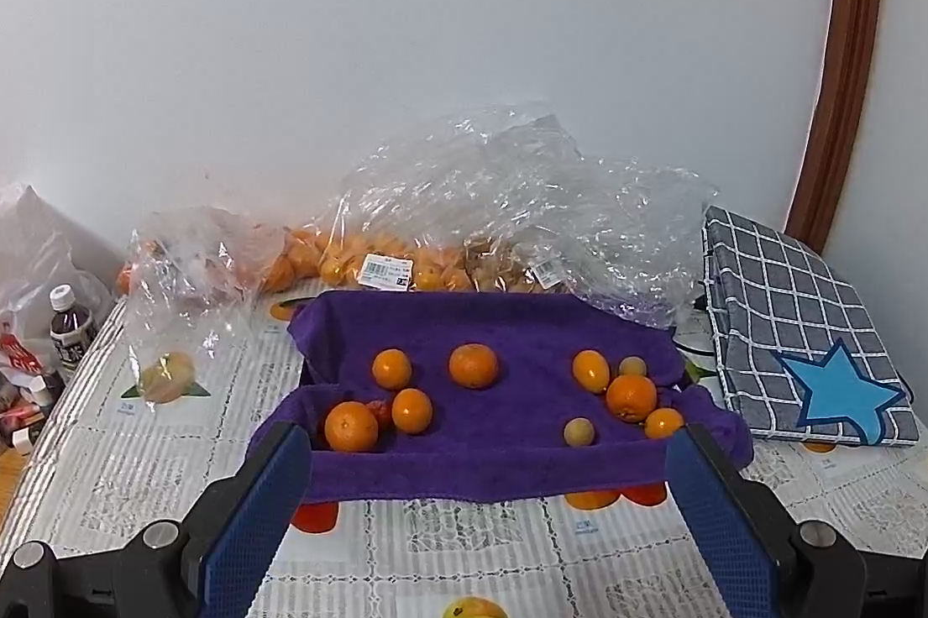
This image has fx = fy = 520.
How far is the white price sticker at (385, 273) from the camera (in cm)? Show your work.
Actual size ≈ 5.8 cm
Endpoints: (360, 268), (410, 278)
Apparent size = √((410 - 360)² + (278 - 268)²) = 51 px
Distance from the camera = focal length · actual size / apparent size = 520 · 5.8 / 51 = 59.1 cm
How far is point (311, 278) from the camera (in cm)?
57.8
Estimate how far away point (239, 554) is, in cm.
7.3
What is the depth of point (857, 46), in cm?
56.7
